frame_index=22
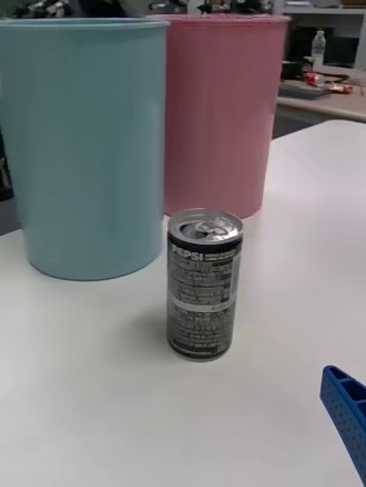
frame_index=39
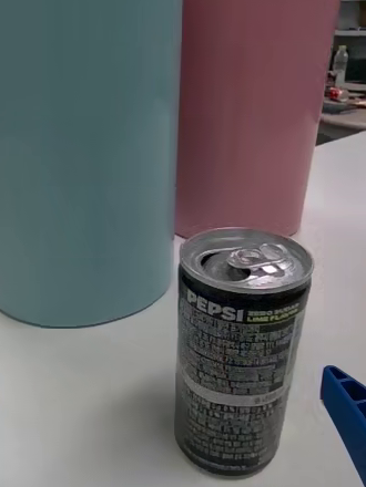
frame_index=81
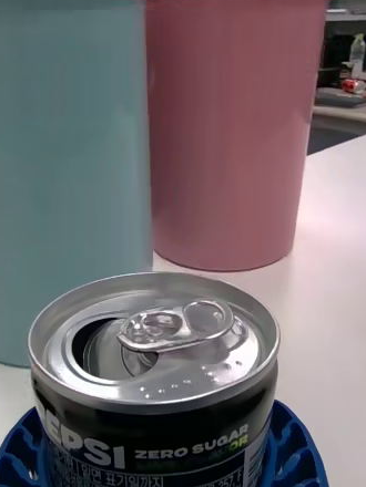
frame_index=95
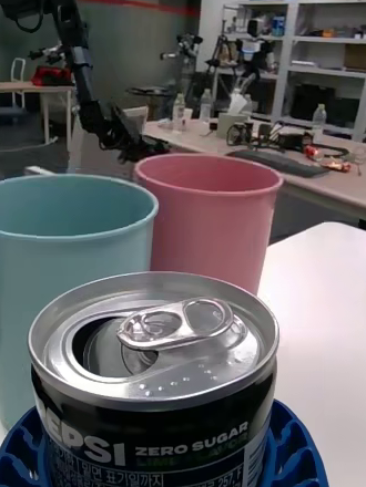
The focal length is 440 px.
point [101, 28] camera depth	7011 millimetres
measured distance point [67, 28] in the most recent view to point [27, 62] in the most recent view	6674 millimetres
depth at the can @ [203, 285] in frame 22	294 millimetres
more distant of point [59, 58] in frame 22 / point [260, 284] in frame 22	point [260, 284] in frame 22
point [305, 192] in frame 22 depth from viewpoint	634 millimetres
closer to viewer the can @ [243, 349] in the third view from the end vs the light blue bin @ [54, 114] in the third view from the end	the can
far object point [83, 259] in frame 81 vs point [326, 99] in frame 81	point [326, 99] in frame 81
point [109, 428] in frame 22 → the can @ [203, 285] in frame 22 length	109 millimetres
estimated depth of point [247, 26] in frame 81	301 millimetres
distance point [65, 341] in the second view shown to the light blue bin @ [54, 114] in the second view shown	144 millimetres
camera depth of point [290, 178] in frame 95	1735 millimetres
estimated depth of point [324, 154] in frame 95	2182 millimetres
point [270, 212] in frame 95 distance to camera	468 millimetres
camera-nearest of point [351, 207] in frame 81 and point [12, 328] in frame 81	point [12, 328] in frame 81
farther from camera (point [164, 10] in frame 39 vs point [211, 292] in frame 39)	point [164, 10] in frame 39
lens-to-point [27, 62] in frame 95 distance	6506 millimetres
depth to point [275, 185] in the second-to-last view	370 millimetres
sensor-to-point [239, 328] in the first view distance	360 millimetres
